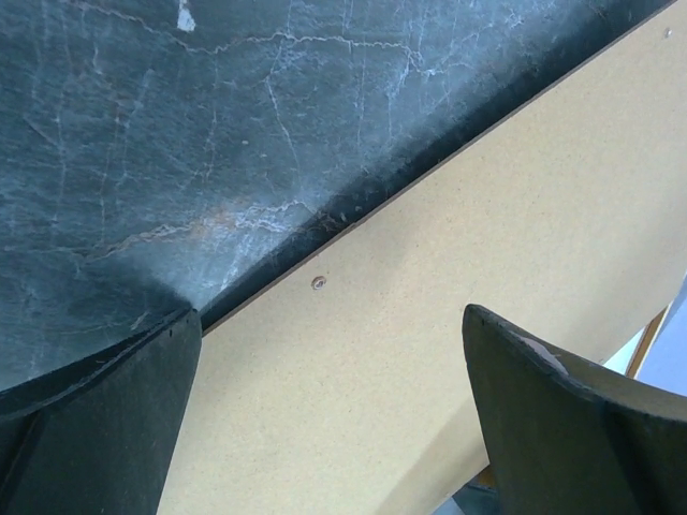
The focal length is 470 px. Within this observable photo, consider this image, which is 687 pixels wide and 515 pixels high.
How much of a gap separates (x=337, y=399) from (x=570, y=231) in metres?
0.160

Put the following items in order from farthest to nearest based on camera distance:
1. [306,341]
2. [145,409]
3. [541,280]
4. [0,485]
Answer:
[541,280], [306,341], [145,409], [0,485]

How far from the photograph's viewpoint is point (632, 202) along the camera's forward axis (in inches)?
11.54

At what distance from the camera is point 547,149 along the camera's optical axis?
210mm

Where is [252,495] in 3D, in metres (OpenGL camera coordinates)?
(-0.041, -0.108, -0.208)

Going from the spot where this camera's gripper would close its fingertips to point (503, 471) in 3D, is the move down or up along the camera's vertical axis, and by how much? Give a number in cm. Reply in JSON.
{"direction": "down", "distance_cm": 3.3}

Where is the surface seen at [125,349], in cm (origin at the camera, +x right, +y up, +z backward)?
(-5.0, -2.1, -10.4)

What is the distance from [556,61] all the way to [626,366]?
564 millimetres

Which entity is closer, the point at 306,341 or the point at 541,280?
the point at 306,341

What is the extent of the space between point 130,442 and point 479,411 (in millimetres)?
91

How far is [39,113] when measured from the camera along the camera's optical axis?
0.098 m

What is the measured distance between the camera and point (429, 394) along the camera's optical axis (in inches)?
10.26

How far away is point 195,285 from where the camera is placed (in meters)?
0.145

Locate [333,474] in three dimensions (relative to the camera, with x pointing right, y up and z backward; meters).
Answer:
(-0.006, -0.115, -0.243)

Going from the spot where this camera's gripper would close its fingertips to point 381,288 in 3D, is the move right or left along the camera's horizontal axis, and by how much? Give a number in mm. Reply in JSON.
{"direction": "right", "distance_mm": 21}

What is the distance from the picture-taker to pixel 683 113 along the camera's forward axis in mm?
277

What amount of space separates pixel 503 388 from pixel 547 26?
0.163 meters

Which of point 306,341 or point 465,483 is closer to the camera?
point 306,341

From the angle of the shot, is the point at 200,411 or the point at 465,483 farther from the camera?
the point at 465,483

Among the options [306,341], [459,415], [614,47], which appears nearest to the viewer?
[306,341]

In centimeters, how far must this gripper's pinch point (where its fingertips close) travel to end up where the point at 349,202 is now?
4.5

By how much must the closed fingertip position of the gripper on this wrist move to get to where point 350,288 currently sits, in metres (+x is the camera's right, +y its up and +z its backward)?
(0.008, 0.007, -0.030)

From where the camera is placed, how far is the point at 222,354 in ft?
0.516

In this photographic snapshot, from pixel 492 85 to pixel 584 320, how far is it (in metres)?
0.225

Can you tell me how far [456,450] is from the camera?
327 mm

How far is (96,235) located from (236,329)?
0.184 feet

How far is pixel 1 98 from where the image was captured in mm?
93
